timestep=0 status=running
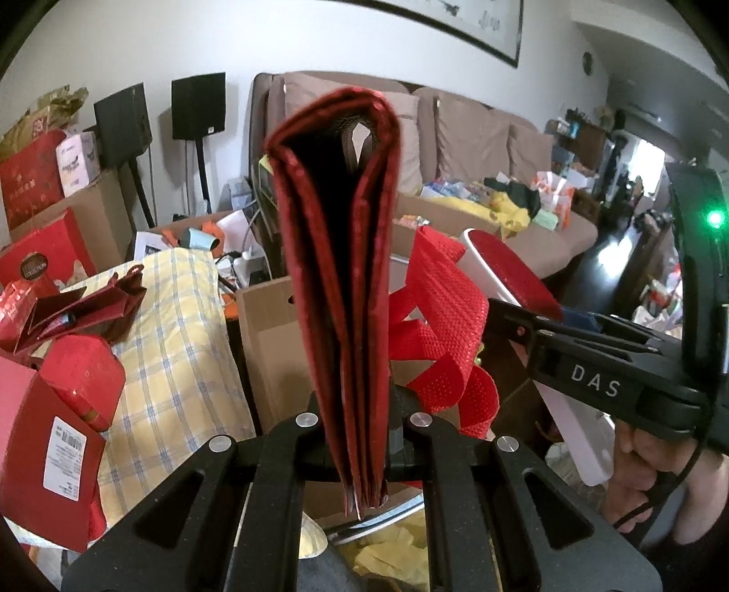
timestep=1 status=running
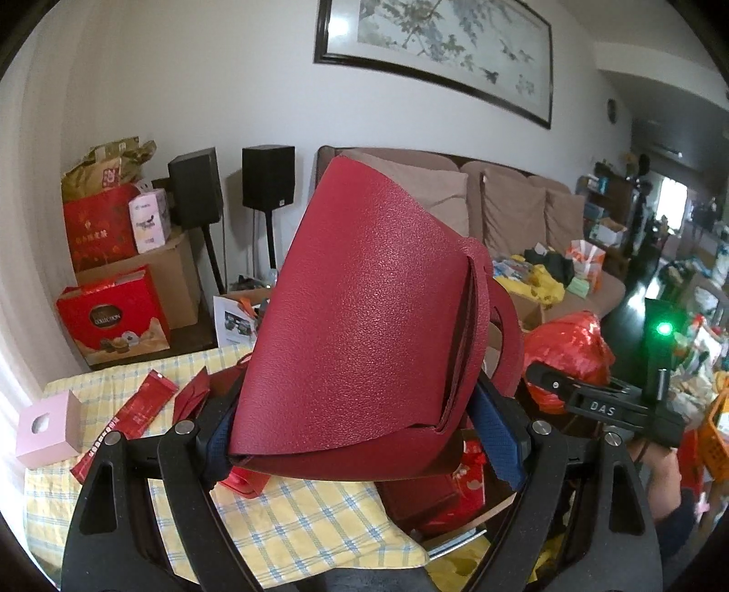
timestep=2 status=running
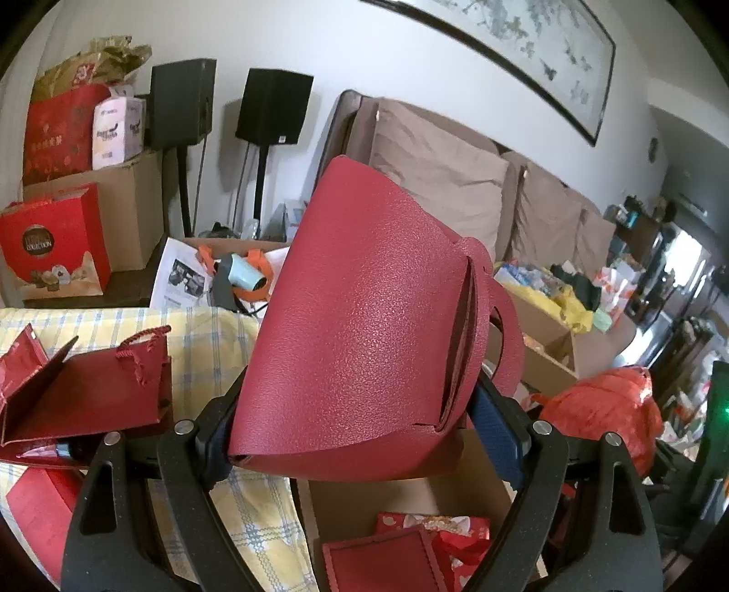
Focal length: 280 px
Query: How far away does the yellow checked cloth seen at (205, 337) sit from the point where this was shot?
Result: Roughly 240 mm
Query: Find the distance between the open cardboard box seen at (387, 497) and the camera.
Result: Roughly 320 mm
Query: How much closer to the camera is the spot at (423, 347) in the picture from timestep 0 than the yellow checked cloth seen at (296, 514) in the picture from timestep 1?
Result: 100 mm
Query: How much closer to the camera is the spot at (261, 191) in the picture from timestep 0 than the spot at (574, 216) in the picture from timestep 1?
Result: 853 mm
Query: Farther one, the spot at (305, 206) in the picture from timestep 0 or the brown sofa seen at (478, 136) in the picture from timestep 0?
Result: The brown sofa seen at (478, 136) in the picture from timestep 0
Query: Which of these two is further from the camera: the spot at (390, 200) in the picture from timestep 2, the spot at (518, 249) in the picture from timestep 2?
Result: The spot at (518, 249) in the picture from timestep 2
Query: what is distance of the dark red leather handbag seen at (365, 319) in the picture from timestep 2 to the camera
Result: Roughly 81 mm
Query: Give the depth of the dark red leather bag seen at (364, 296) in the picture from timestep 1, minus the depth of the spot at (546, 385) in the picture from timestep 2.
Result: -452 mm
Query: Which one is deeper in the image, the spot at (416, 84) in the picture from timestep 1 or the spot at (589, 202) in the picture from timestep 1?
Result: The spot at (589, 202) in the picture from timestep 1
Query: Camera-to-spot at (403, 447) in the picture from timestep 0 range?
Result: Roughly 70 mm
